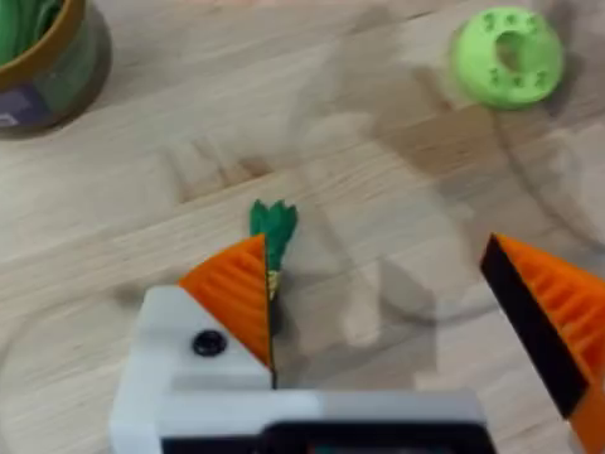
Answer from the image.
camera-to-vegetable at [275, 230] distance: 32.1cm
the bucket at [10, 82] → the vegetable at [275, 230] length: 18.3cm
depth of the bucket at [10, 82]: 25.1cm
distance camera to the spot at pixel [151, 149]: 34.3cm
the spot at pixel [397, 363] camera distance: 34.4cm
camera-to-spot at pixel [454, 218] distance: 37.4cm
